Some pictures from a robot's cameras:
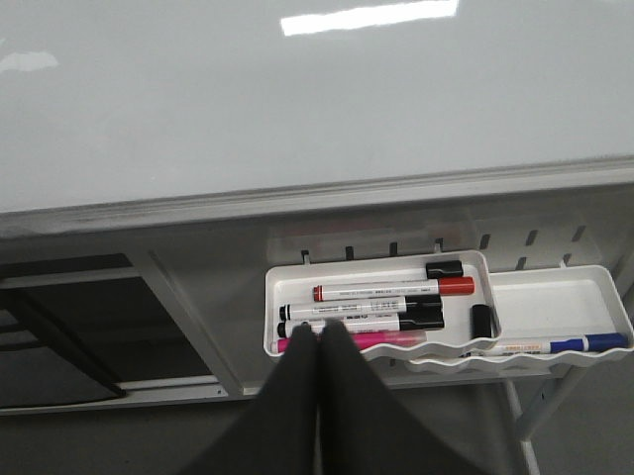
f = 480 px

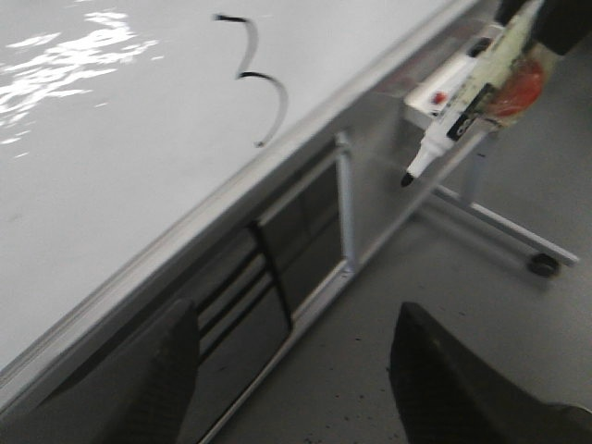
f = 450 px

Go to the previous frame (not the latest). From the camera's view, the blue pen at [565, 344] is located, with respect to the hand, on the right.
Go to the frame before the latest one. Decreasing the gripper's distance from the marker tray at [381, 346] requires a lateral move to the right.
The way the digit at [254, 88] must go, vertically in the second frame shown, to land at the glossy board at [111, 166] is down.
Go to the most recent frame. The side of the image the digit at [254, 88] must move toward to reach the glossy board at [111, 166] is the left.
